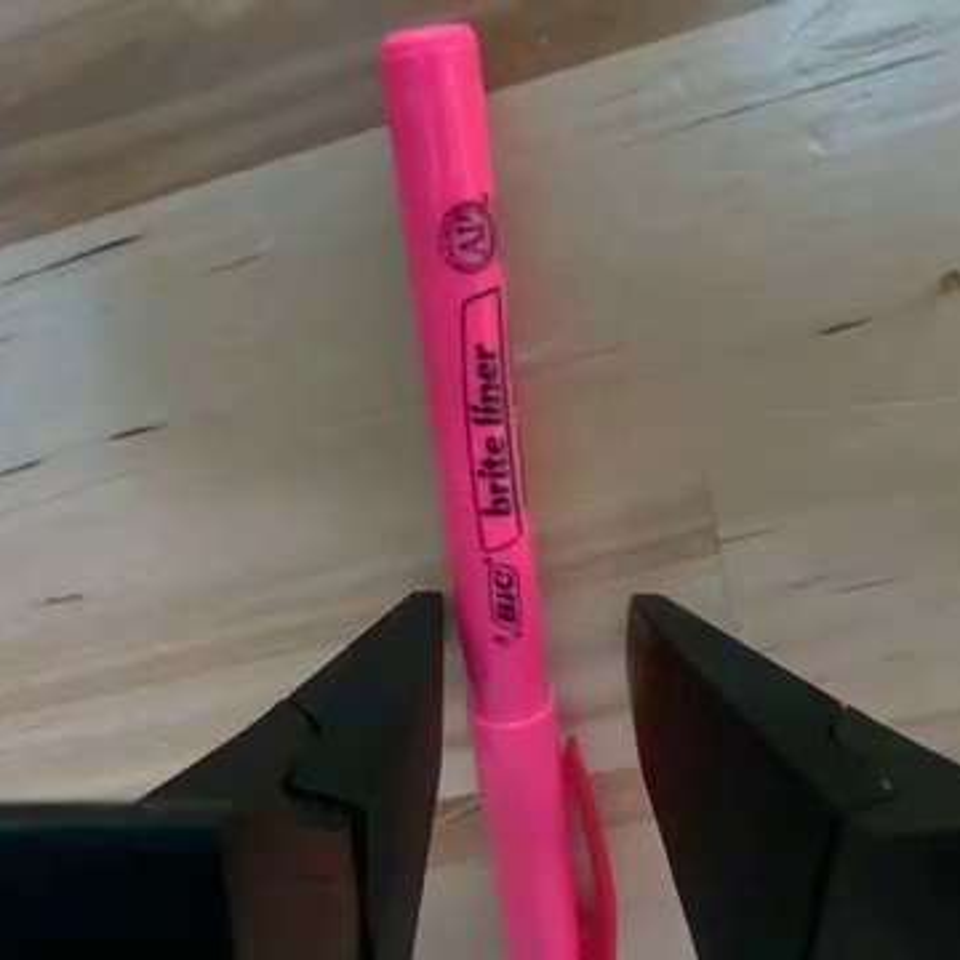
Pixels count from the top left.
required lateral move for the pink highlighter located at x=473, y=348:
left
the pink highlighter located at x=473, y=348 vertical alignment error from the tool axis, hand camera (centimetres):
up: 3.9
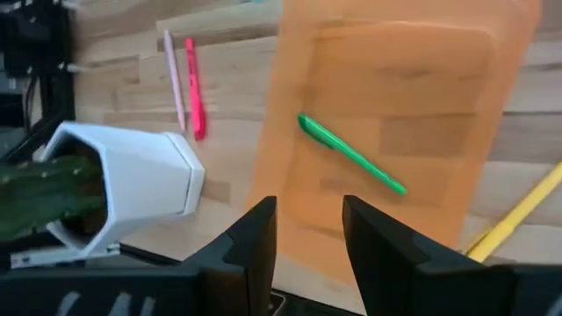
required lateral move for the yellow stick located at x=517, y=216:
right
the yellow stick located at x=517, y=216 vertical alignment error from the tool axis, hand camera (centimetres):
down: 7.7
